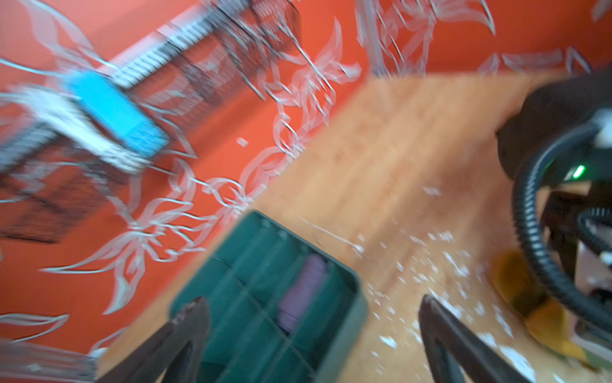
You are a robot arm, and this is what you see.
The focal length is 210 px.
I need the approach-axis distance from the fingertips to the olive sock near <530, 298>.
4.1 inches
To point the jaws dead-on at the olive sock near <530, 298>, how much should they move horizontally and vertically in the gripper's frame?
10.3 inches to the right; 5.5 inches down
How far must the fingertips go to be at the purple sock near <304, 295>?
10.0 inches
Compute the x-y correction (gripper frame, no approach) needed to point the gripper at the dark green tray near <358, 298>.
2.4 inches to the right; 6.0 inches down
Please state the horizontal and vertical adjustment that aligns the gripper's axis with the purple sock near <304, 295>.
0.3 inches to the left; 7.8 inches down
